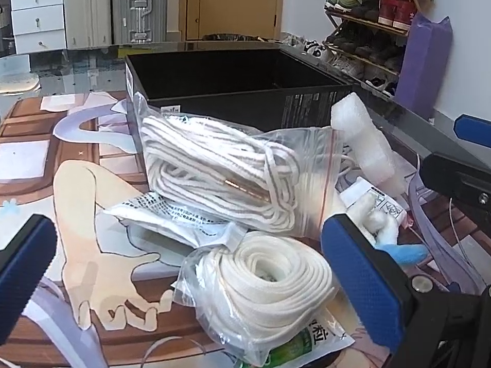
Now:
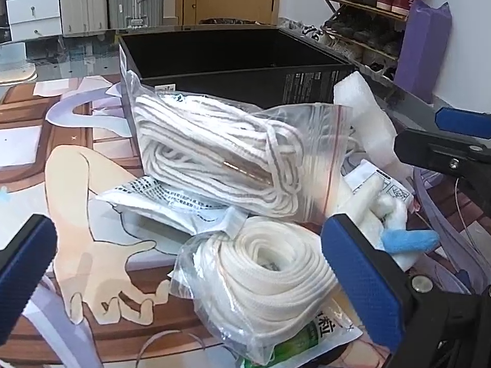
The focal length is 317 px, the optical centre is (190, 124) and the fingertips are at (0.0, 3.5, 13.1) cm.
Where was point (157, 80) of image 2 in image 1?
[163, 101]
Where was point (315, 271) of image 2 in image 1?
[309, 282]
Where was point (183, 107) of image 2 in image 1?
[187, 129]
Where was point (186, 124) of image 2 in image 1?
[190, 144]
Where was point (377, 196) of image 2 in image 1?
[370, 212]
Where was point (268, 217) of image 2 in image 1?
[266, 232]
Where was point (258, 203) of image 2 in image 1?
[256, 219]
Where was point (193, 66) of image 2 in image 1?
[197, 87]
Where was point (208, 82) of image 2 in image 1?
[211, 104]
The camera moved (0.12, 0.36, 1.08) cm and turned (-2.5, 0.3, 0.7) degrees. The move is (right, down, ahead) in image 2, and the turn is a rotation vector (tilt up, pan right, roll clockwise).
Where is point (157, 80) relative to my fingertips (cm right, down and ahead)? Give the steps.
Same point in image 1: (163, 101)
Lens distortion: small
With the camera's turn undone = (163, 101) rotated by (2.5, -0.3, -0.7) degrees = (161, 87)
Disparity in y = 87 - 80 = 7 px, too small to triangulate
Depth by eye ~ 18.8 cm
Right of the camera = (x - centre x) * depth / focal length = (157 - 190) * 18.8 / 317 = -2.0 cm
Down from the camera = (y - centre y) * depth / focal length = (80 - 124) * 18.8 / 317 = -2.6 cm
From the fingertips = (right, down, depth) - fingertips = (-2.0, -2.6, 18.8) - (0.0, 3.5, 13.1) = (-2.0, -6.1, 5.7) cm
If I closed now, would that point be between the fingertips? no
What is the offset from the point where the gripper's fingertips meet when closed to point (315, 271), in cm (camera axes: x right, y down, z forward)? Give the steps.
Same point in image 1: (309, 282)
Lens distortion: too large to triangulate
Depth by eye ~ 11.8 cm
Right of the camera ~ 5.4 cm
Down from the camera ~ 6.3 cm
From the fingertips = (right, down, depth) - fingertips = (5.4, 6.3, 11.8) - (0.0, 3.5, 13.1) = (5.4, 2.8, -1.3) cm
If I closed now, would that point be between the fingertips? no
